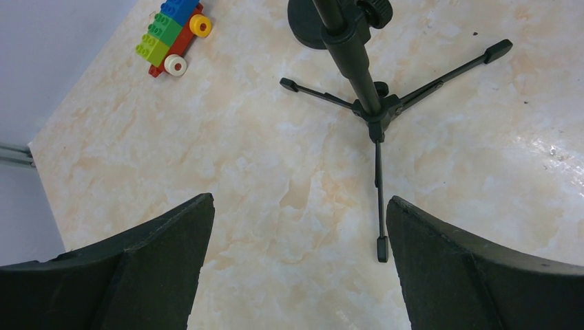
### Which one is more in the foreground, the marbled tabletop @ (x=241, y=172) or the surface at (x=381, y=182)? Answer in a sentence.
Comparing the marbled tabletop @ (x=241, y=172) and the surface at (x=381, y=182), the smaller distance from the camera belongs to the surface at (x=381, y=182).

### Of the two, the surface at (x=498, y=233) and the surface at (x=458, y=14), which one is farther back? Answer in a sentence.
In terms of distance to the camera, between the surface at (x=498, y=233) and the surface at (x=458, y=14) the larger belongs to the surface at (x=458, y=14).

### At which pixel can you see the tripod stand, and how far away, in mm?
(x=375, y=110), 236 millimeters

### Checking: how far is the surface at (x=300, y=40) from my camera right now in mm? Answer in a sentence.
The distance from the camera to the surface at (x=300, y=40) comes out to 339 millimeters.

